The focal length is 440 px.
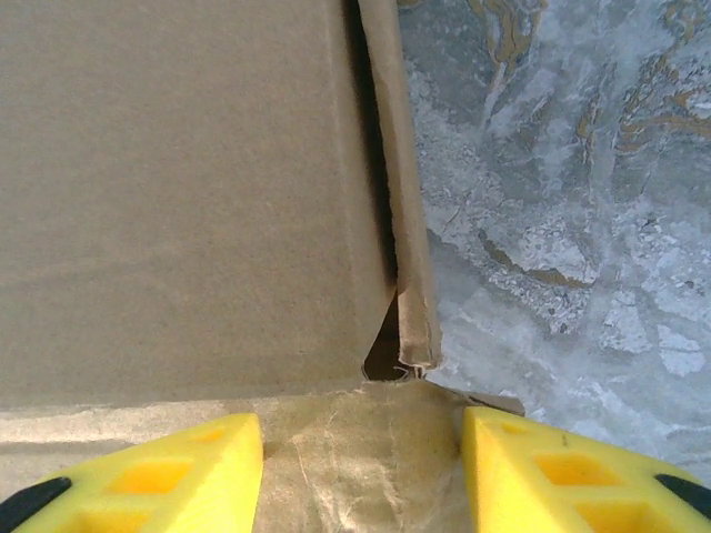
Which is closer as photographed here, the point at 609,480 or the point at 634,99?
the point at 609,480

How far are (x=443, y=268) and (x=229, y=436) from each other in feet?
0.328

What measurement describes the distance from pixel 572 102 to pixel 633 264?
56 mm

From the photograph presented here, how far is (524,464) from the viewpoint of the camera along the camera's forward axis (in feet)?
0.218

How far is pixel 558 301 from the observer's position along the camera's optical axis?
0.145 metres

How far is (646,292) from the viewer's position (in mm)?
137

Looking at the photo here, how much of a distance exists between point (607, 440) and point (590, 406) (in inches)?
0.48

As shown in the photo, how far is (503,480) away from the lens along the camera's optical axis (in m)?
0.069

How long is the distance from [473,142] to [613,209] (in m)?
0.050

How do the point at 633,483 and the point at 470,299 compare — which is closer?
the point at 633,483

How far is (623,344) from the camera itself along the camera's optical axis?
0.460 ft

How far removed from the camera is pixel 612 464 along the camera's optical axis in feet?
0.217

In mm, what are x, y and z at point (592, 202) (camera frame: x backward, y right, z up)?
(-140, 77, 21)

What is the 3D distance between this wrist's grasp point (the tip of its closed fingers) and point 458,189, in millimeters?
93

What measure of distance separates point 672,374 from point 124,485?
0.503ft

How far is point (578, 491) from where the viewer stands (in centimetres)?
6.0

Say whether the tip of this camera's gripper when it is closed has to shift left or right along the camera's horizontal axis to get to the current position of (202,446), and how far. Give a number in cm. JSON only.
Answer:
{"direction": "left", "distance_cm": 2.8}

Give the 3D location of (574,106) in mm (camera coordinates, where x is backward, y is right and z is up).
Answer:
(-140, 71, 52)

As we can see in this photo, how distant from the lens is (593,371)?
0.144 meters

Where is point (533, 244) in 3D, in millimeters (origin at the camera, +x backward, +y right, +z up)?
(-147, 60, 8)

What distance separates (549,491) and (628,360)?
0.102m

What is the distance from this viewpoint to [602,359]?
5.61 inches

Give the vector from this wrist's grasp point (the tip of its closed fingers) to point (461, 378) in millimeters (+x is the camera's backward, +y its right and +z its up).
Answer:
(-64, 37, -5)

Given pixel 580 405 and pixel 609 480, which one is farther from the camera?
pixel 580 405

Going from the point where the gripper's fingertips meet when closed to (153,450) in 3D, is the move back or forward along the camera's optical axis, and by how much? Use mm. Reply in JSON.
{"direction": "back", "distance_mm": 20}
